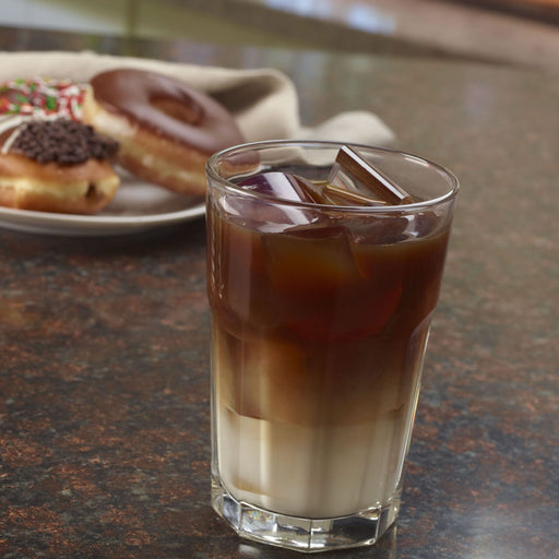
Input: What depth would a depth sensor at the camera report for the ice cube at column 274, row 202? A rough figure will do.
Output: 414 mm
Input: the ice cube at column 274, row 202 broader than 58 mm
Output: no
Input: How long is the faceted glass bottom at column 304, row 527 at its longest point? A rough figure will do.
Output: 59 mm
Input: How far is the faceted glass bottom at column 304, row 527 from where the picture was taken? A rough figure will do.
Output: 447 mm
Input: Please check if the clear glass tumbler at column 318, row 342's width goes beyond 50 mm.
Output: yes
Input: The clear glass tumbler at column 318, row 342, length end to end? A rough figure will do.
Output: 132 mm
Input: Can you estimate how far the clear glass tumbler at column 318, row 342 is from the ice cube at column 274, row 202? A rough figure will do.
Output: 47 mm
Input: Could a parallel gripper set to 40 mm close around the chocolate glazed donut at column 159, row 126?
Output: no
